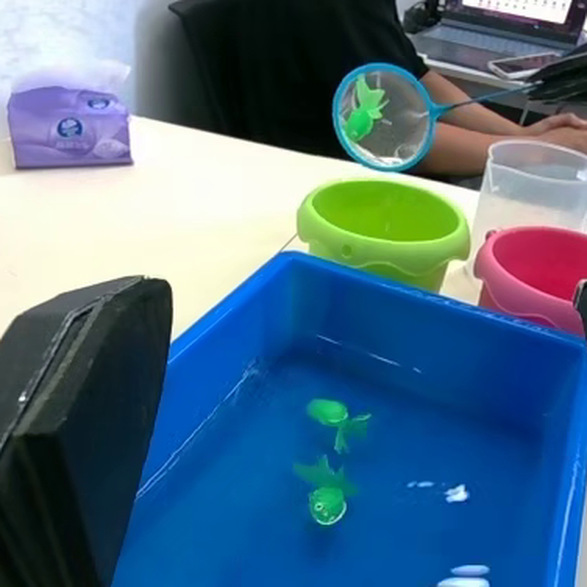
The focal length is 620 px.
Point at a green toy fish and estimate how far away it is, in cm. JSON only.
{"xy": [330, 412], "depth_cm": 35.2}
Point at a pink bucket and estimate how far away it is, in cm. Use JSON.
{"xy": [531, 269], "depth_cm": 42.8}
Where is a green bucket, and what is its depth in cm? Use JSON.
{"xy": [392, 249], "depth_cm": 37.1}
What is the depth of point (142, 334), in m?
0.083
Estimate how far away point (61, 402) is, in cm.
6.1
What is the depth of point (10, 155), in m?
0.685
